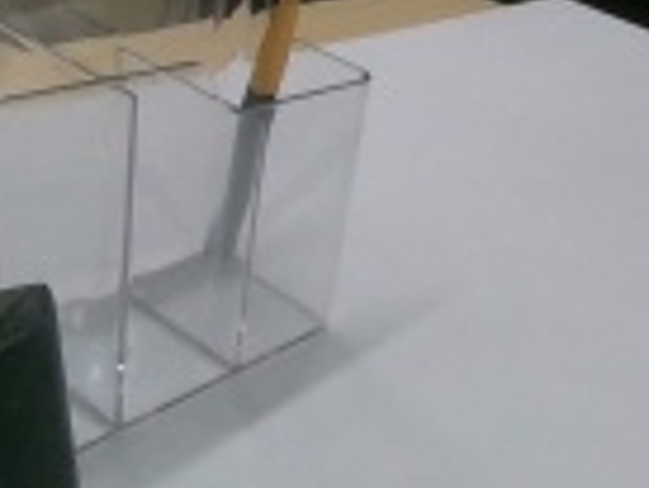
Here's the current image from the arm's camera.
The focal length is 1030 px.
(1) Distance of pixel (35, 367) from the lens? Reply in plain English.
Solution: The distance between the lens and pixel (35, 367) is 8.5 centimetres.
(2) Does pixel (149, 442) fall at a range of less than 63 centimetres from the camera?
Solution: Yep
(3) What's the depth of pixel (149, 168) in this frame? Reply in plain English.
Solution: From the viewpoint of this photo, pixel (149, 168) is 24.1 centimetres away.
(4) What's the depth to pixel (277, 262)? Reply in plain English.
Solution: The range from the camera to pixel (277, 262) is 29.6 centimetres.
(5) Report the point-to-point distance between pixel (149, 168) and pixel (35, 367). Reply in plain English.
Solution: The distance separating pixel (149, 168) and pixel (35, 367) is roughly 15.9 centimetres.
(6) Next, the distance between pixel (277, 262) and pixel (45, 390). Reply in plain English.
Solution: Straight-line distance, pixel (277, 262) to pixel (45, 390): 21.0 centimetres.
